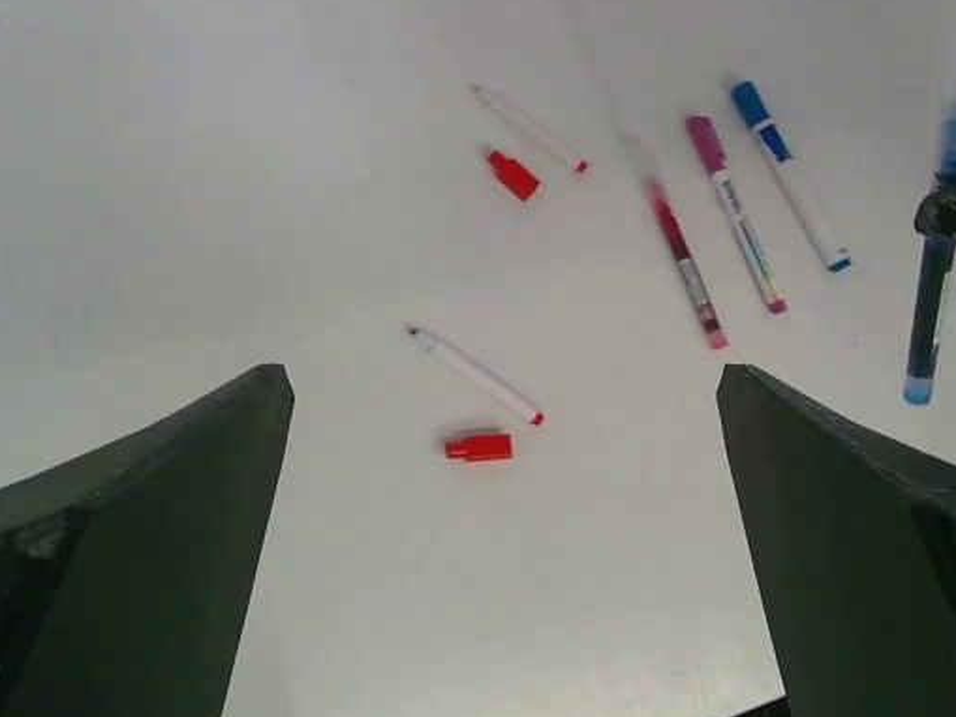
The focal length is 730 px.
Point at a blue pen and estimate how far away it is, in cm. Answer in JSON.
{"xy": [750, 102], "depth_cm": 49.9}
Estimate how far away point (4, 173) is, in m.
0.370
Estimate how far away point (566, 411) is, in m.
0.410
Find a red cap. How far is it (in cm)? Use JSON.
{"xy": [491, 447], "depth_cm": 38.4}
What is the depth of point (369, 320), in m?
0.396
